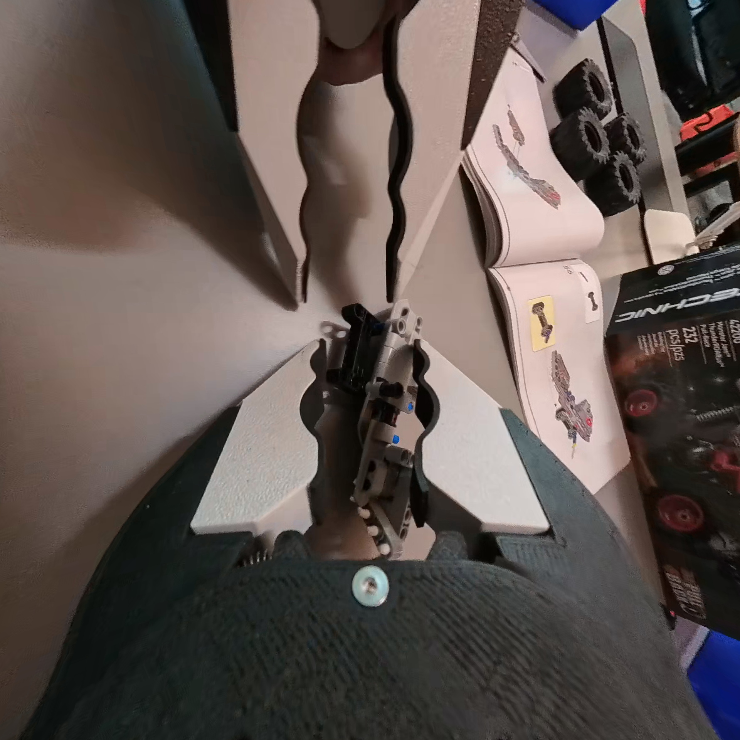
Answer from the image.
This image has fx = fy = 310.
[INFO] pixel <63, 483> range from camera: 10 centimetres
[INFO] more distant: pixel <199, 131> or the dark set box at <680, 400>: the dark set box at <680, 400>
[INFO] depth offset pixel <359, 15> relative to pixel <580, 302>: -14 centimetres
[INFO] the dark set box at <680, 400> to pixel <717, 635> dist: 27 centimetres
